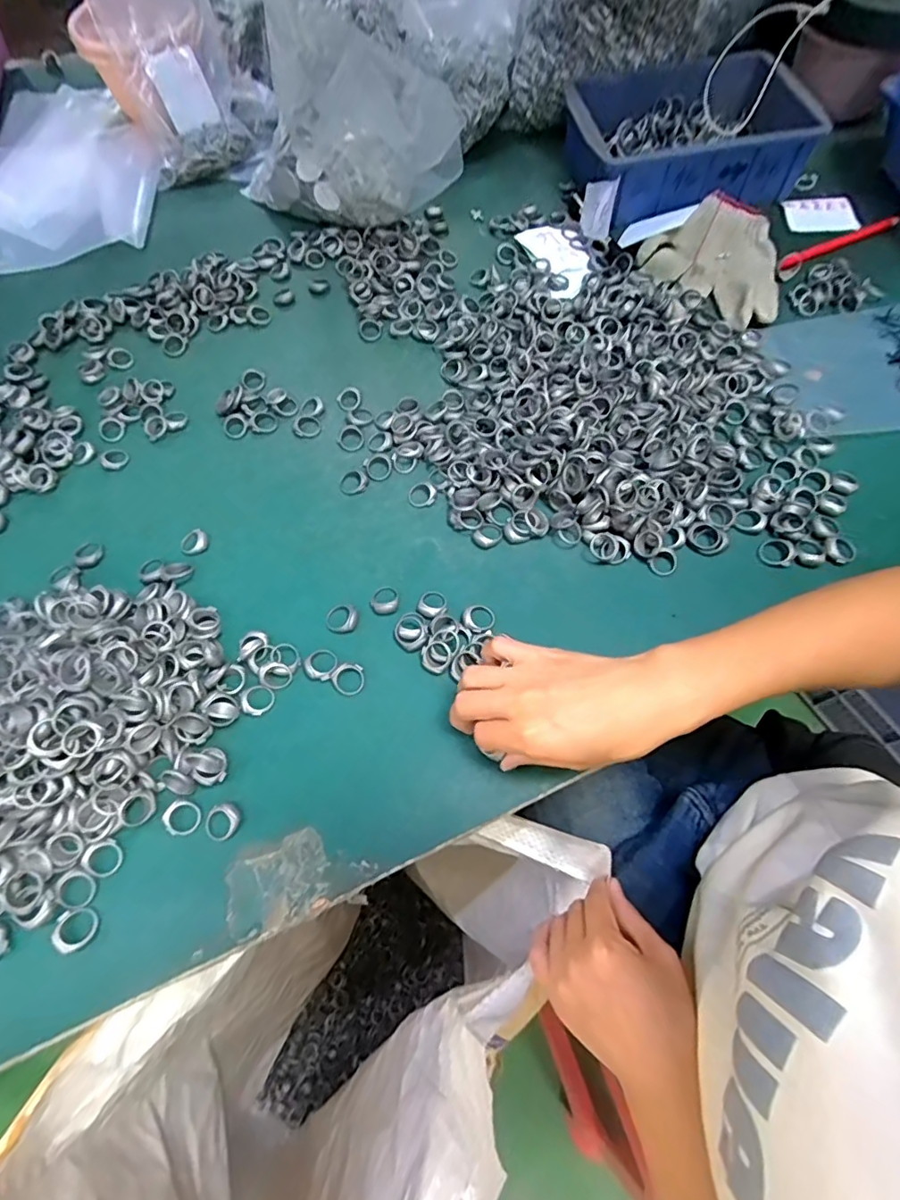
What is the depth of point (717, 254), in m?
0.561
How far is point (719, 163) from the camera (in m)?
0.607
